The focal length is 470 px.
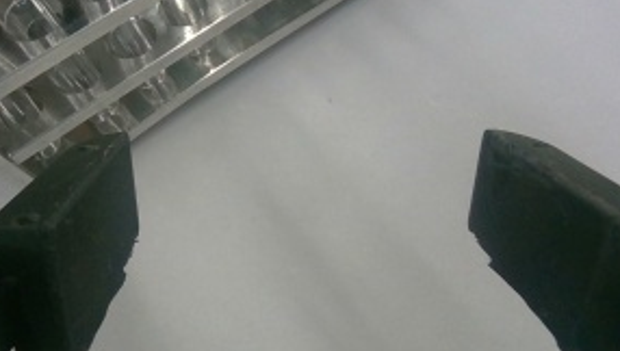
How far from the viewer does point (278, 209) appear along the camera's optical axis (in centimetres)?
18.9

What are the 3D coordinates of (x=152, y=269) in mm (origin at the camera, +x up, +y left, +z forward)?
(-37, 61, 179)

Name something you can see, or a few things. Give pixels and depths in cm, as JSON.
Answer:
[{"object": "metal rack", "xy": [170, 24], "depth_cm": 16.9}]

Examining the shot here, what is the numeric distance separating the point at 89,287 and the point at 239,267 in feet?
0.347

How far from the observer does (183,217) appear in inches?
7.37

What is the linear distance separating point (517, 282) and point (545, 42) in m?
0.167

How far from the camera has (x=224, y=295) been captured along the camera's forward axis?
0.176 metres

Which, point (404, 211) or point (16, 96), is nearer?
point (16, 96)

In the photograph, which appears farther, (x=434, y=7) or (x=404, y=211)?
(x=434, y=7)

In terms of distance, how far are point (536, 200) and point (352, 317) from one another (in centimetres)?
10.3

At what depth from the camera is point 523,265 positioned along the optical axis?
0.297ft

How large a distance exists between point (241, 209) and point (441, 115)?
0.094 m

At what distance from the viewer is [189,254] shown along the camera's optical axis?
0.182 meters

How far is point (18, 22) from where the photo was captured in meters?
0.132

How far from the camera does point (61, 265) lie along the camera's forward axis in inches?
2.63

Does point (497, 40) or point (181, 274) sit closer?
point (181, 274)

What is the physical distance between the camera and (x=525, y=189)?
0.088 metres

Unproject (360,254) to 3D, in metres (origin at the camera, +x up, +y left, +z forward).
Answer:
(-0.030, -0.019, 0.183)
